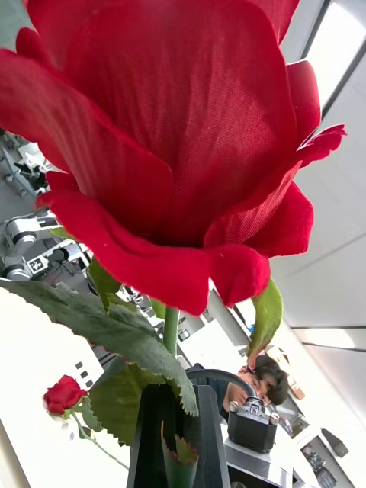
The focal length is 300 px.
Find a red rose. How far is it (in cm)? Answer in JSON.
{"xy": [66, 393], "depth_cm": 64.1}
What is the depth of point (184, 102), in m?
0.085
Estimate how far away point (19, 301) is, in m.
0.813
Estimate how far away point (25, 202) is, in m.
4.782
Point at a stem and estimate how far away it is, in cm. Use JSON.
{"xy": [84, 435], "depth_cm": 67.3}
